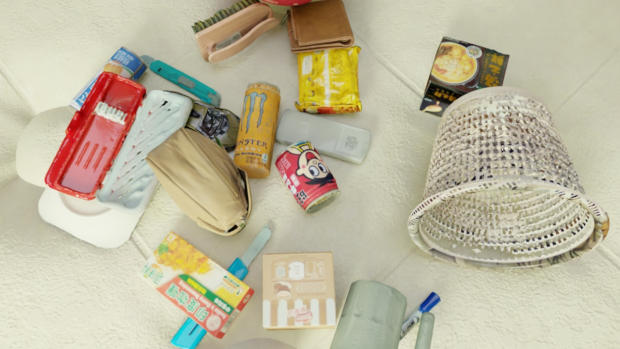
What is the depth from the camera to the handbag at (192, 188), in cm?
59.6
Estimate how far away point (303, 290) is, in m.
0.562
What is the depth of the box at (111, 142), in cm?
66.7
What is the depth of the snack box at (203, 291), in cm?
62.0
